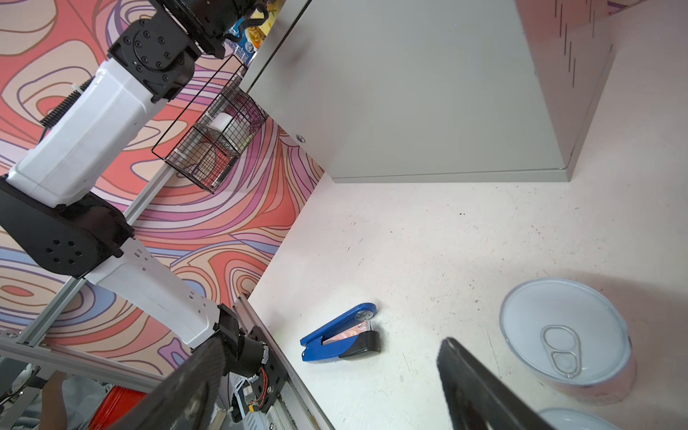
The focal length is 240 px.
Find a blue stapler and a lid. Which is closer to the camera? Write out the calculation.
Blue stapler: at (361, 345), depth ≈ 33.7 cm
Lid: at (564, 330), depth ≈ 18.3 cm
Depths: 18.3 < 33.7
Answer: lid
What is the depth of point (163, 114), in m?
0.652
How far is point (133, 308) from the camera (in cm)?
64.1
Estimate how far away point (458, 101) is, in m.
0.288
